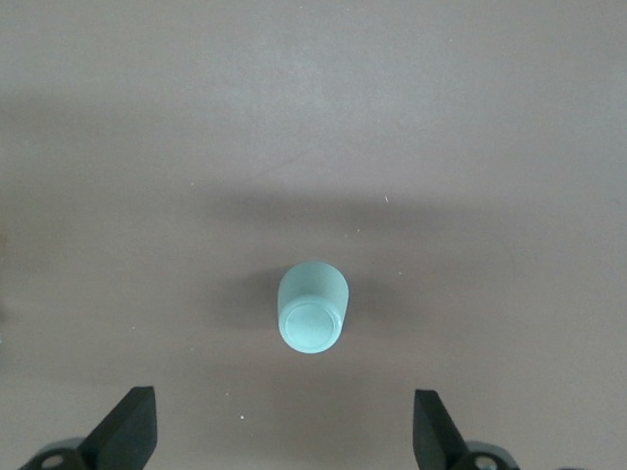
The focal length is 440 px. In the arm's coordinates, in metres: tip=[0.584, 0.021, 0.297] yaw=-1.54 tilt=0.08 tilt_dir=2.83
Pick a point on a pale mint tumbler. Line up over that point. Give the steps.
Pale mint tumbler: at (314, 289)
Spot straight below the gripper: (313, 242)
Error right in the image ≈ 0.002 m
Error up in the image ≈ -0.031 m
Image right, in the arm's axes = (cos(yaw), sin(yaw)) = (cos(-1.54), sin(-1.54)) = (0.031, -1.000)
Image up, in the arm's axes = (-sin(yaw), cos(yaw)) = (1.000, 0.031)
Move = error right × image right + error up × image up = 0.002 × (0.031, -1.000) + (-0.031) × (1.000, 0.031) = (-0.031, -0.003) m
New position = tip + move = (0.584, 0.021) + (-0.031, -0.003) = (0.553, 0.018) m
Length of the move = √((-0.031)² + (-0.003)²) = 0.031 m
Lined up already (within 0.02 m)? 0.031 ≥ 0.02, so no
